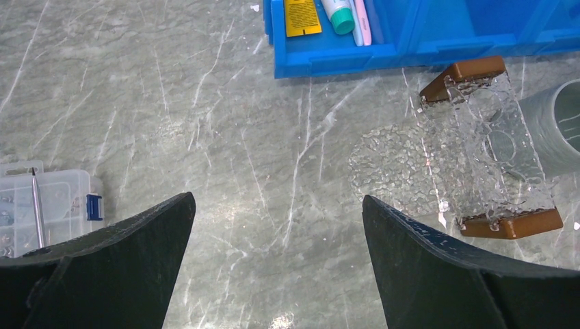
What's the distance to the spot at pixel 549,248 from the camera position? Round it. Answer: around 0.36 m
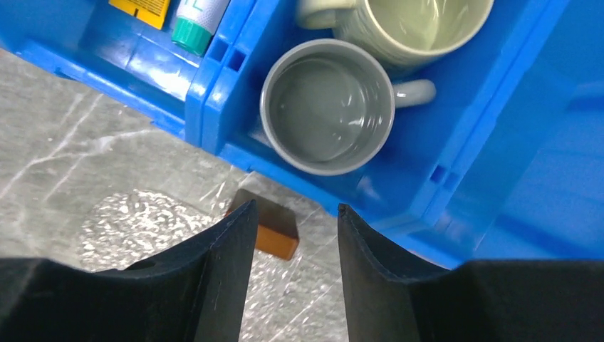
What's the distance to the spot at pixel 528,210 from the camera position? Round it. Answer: around 0.30 m
